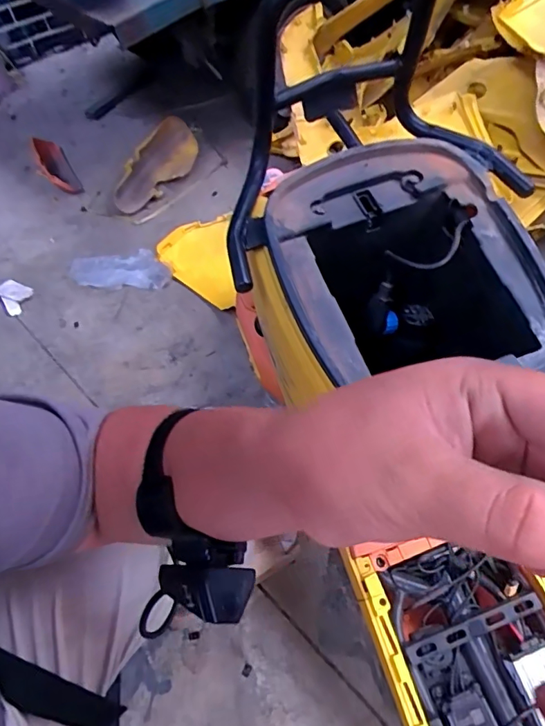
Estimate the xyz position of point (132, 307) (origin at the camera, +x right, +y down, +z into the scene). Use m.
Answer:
(-0.362, -0.144, 1.227)

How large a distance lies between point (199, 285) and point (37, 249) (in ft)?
1.59

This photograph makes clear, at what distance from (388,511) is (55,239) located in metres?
1.40

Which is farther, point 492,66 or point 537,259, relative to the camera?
point 492,66

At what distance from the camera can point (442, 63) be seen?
1.34 meters

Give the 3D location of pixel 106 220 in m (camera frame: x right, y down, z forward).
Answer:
(-0.490, -0.421, 1.397)

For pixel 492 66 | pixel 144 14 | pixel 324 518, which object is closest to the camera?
pixel 324 518

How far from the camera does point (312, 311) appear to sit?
44.4cm

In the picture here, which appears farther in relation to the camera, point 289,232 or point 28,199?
point 28,199

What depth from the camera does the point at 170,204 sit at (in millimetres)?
1438

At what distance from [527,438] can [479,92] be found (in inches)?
53.76

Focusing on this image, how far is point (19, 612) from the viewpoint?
398mm

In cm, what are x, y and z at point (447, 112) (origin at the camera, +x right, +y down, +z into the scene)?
(41.3, -59.2, 113.5)

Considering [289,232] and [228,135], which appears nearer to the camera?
[289,232]

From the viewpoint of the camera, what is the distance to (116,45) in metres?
1.63

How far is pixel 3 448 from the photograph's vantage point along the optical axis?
0.29m

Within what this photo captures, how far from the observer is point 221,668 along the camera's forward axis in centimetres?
76.2

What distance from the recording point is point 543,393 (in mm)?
149

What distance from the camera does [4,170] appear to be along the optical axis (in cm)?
148.5

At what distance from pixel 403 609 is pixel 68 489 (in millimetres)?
558

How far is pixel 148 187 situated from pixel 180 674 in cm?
128.5

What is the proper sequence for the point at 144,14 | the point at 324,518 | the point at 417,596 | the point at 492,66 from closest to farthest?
1. the point at 324,518
2. the point at 417,596
3. the point at 144,14
4. the point at 492,66

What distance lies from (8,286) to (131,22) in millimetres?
690
